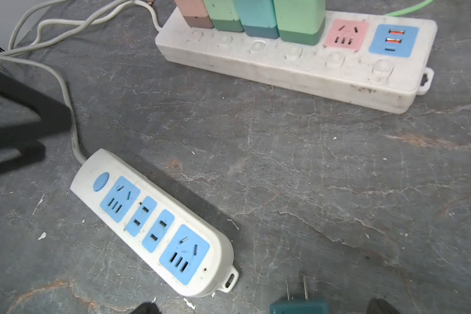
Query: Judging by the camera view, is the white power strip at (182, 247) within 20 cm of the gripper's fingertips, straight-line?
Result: Yes
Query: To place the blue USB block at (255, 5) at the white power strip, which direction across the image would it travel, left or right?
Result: Left
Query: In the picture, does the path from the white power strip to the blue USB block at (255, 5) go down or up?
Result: Up
